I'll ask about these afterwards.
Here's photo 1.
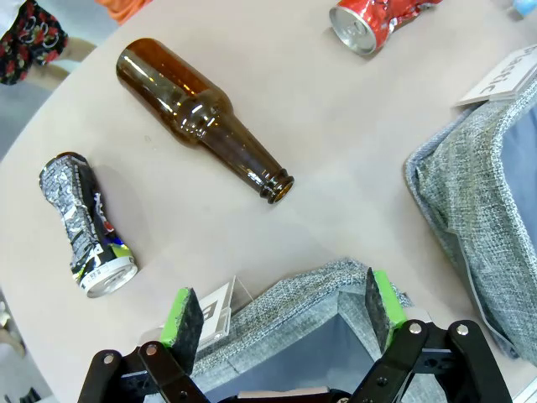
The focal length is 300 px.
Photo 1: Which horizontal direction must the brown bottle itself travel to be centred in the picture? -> right
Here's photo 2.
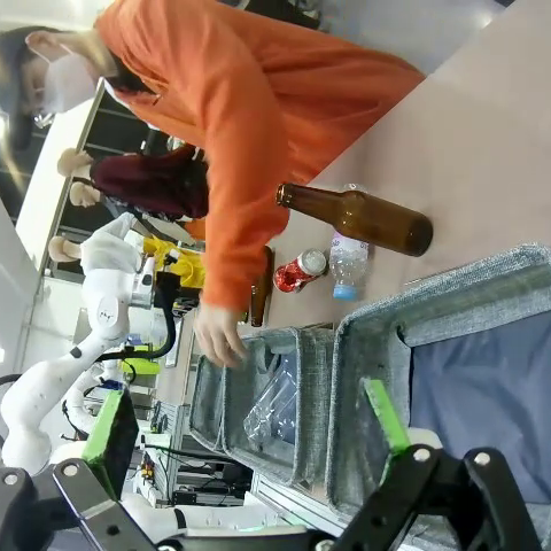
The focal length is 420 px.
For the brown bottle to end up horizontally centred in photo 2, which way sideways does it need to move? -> left
